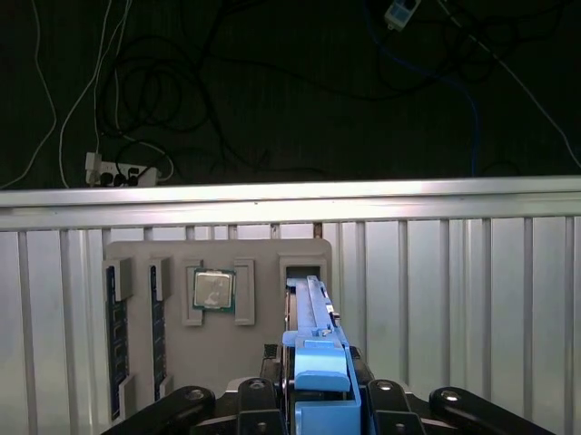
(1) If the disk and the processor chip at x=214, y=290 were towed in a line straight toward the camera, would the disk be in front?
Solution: yes
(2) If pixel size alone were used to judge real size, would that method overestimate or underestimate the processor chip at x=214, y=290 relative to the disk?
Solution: underestimate
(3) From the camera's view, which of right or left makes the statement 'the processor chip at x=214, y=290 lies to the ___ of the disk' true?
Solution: left
